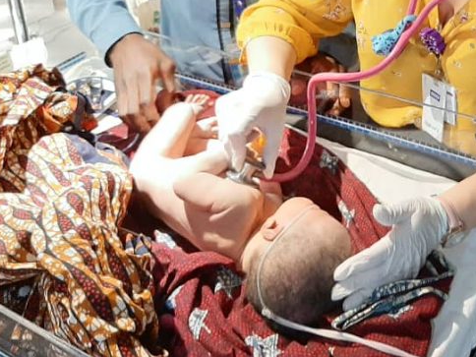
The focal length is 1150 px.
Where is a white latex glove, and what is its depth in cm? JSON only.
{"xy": [392, 249], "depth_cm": 139.6}
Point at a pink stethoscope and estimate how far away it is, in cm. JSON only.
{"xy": [404, 34], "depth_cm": 152.9}
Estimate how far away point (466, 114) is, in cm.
158.1
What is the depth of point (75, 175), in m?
1.53
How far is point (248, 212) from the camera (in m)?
1.55
